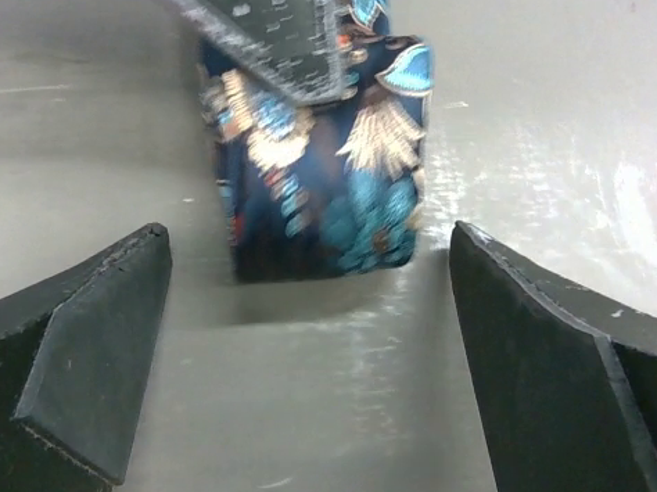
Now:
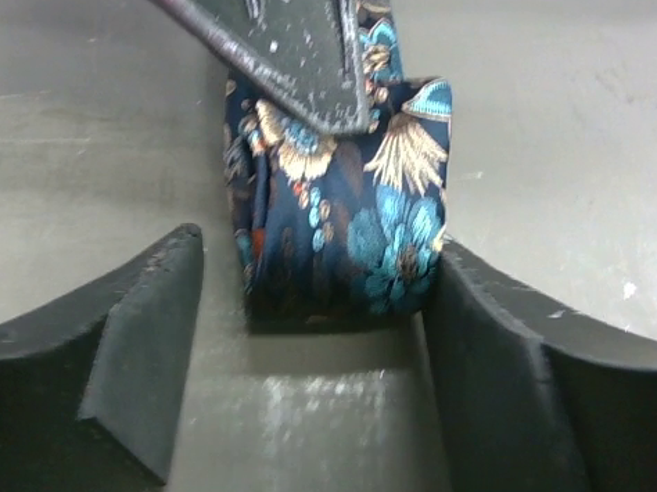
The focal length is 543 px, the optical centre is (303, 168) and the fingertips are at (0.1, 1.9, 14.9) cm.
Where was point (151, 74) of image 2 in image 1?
[123, 5]
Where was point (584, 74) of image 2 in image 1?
out of view
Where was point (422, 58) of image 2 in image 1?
out of view
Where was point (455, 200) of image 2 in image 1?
[435, 131]
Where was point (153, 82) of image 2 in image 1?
[125, 15]
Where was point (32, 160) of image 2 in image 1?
[12, 111]
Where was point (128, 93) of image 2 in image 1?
[100, 29]
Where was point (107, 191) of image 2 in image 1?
[88, 143]
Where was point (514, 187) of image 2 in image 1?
[498, 115]
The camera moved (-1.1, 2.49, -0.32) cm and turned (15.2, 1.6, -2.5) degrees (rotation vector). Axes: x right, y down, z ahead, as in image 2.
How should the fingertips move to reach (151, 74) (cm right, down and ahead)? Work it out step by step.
In image 1: (123, 5)
Lens distortion: small
With the camera's turn undone = (123, 5) rotated by (-15.2, -1.6, 2.5) degrees = (118, 145)
Shift in y = 145 − 74 = 71 px
Pixels from centre = 145 − 168 = -23 px
Depth = (focal length × move down − pixels from centre × move ahead) / shift = (543 × 2.49 − (-23) × (-0.32)) / 71 = (1352.07 − 7.36) / 71 = 1344.71 / 71 = 18.9 cm
Right of the camera = (x − centre x) × depth / focal length = (151 − 303) × 18.9 / 543 = -5.3 cm
Down from the camera = (y − centre y) × depth / focal length = (74 − 168) × 18.9 / 543 = -3.3 cm
Offset = (right, down, depth) − fingertips = (-5.3, -3.3, 18.9) − (0.1, 1.9, 14.9) = (-5.4, -5.2, 4.0) cm
Is that point where the fingertips would close? no
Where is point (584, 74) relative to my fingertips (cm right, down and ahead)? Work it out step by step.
In image 1: out of view, so can't triangulate
Depth by eye ≈ 20.4 cm
Right of the camera = (x − centre x) × depth / focal length = (584 − 303) × 20.4 / 543 = 10.6 cm
Down from the camera = (y − centre y) × depth / focal length = (74 − 168) × 20.4 / 543 = -3.5 cm
Offset = (right, down, depth) − fingertips = (10.6, -3.5, 20.4) − (0.1, 1.9, 14.9) = (10.5, -5.4, 5.5) cm
Is that point where the fingertips would close? no
